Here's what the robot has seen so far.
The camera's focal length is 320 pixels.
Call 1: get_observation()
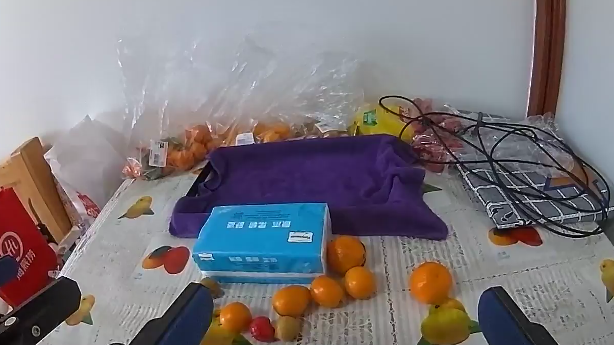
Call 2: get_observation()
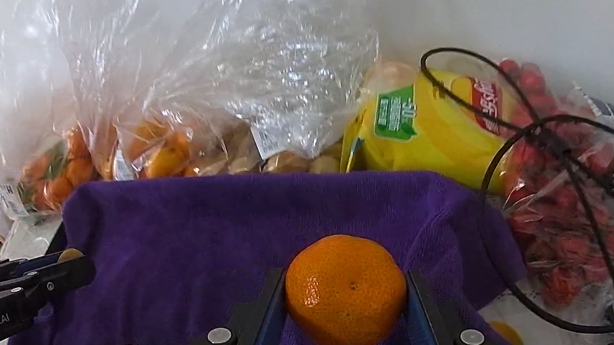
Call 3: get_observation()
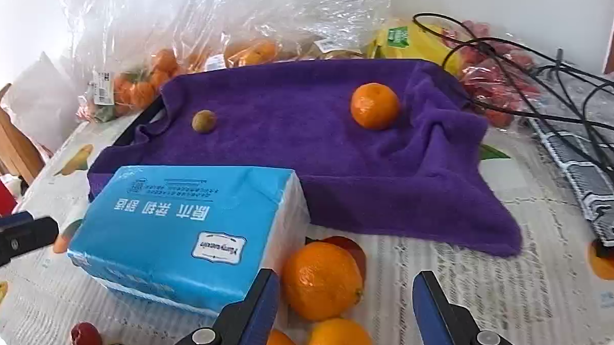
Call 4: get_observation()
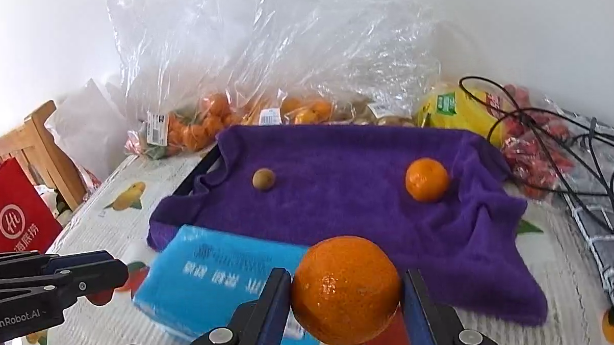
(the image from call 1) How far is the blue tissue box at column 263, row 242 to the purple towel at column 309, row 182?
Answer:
0.198 m.
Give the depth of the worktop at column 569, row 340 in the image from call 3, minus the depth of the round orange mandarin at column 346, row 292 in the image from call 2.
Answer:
0.046 m.
